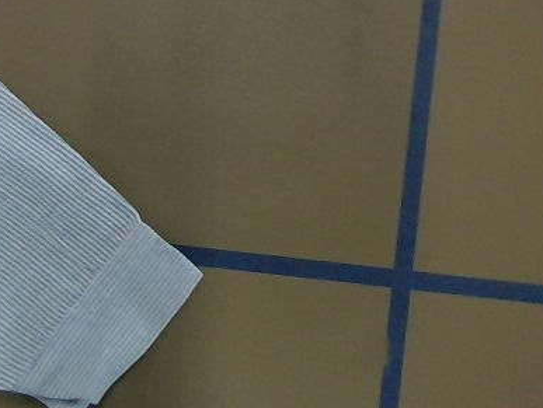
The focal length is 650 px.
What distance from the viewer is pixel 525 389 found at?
1.146 ft

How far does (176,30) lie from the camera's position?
341 mm

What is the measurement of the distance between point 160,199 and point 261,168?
56 millimetres

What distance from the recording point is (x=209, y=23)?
1.122 ft

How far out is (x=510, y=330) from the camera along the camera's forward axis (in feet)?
1.147

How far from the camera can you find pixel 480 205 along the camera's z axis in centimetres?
35.0

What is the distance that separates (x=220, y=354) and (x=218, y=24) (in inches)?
6.84

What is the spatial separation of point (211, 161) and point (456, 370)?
166 millimetres

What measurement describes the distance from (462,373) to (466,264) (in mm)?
56

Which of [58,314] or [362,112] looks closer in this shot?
[58,314]

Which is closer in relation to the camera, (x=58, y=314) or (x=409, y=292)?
(x=58, y=314)

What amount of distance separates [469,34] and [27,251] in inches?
10.20

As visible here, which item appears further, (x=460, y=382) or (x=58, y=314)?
(x=460, y=382)

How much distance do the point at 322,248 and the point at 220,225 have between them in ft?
0.177

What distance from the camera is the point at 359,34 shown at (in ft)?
1.142

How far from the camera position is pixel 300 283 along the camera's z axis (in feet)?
1.121

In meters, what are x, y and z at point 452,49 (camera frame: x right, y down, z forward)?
(0.095, -0.081, 0.352)

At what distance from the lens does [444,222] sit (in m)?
0.348

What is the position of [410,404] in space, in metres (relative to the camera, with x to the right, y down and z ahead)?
(0.071, 0.103, 0.344)

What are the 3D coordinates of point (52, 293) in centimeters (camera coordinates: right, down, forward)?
(-11.3, 4.6, 32.6)

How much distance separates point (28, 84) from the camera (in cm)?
33.5
